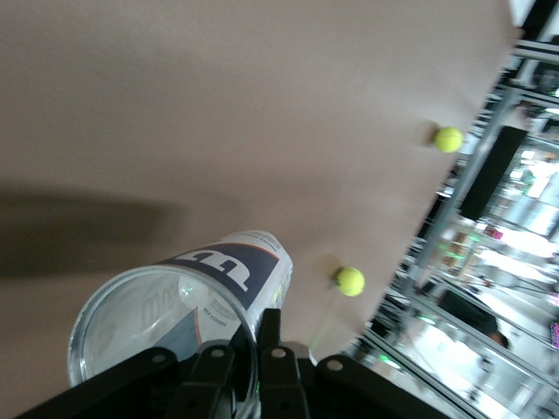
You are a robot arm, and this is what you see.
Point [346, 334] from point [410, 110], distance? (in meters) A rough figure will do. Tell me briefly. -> The straight-line distance between point [346, 334] and point [410, 110] is 0.87 meters.
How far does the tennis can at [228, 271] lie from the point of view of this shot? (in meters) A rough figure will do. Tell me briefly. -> From the viewpoint of this photo, the tennis can at [228, 271] is 0.16 meters away.
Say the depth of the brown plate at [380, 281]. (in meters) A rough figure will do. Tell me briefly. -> I don't see the brown plate anywhere in the frame.
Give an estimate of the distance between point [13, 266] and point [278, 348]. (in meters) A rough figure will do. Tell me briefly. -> Point [278, 348] lies at a distance from point [13, 266] of about 0.24 meters.
